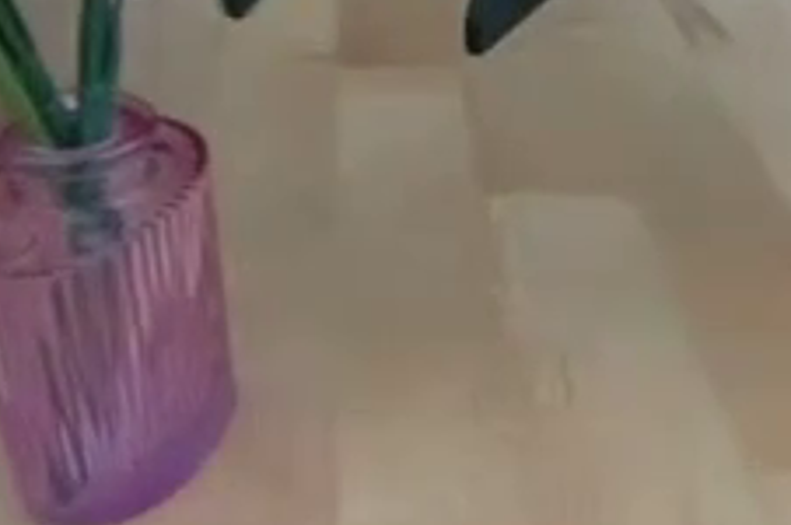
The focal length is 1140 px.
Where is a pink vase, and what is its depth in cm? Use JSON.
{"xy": [85, 264], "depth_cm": 22.4}
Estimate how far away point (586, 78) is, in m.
0.426
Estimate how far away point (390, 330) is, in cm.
30.7
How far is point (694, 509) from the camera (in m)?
0.256
